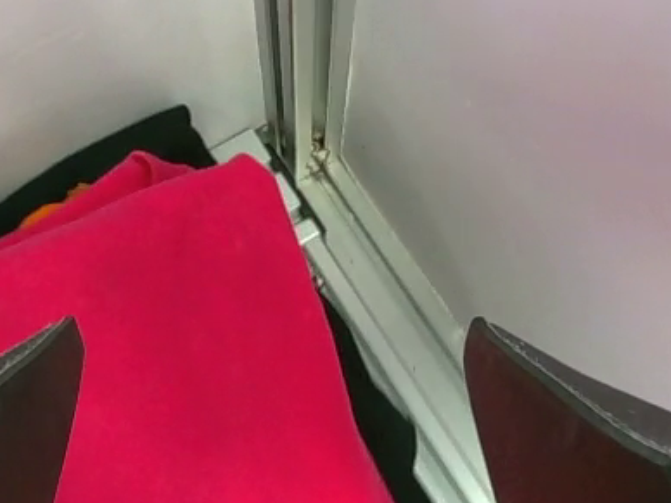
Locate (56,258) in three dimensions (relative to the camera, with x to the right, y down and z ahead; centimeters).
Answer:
(-9.1, 0.2, 21.4)

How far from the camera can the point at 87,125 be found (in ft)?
0.88

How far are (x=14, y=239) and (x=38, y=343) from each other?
10.8 centimetres

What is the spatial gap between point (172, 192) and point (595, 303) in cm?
14.4

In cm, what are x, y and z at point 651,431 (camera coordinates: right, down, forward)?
(4.1, 2.3, 9.1)

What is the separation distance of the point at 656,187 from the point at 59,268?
6.84 inches

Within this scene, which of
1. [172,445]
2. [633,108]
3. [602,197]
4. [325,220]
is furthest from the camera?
[325,220]

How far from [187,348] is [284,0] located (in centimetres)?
13.1

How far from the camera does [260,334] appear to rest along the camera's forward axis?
0.758 ft

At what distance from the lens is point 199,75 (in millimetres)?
283

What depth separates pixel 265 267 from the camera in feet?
0.79

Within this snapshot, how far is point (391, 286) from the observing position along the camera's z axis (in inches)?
13.61

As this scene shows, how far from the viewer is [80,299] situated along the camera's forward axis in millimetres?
213

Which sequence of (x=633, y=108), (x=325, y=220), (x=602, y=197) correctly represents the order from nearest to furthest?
1. (x=633, y=108)
2. (x=602, y=197)
3. (x=325, y=220)

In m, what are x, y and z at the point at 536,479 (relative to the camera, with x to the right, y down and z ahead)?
(0.033, 0.037, 0.113)

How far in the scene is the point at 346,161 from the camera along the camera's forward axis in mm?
356

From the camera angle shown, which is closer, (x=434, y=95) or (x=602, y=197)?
(x=602, y=197)

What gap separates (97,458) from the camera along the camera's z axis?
20.2 centimetres

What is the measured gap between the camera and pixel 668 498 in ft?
0.25

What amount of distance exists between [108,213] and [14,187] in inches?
3.18

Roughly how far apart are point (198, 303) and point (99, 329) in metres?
0.03

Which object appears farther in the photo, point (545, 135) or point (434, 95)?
point (434, 95)
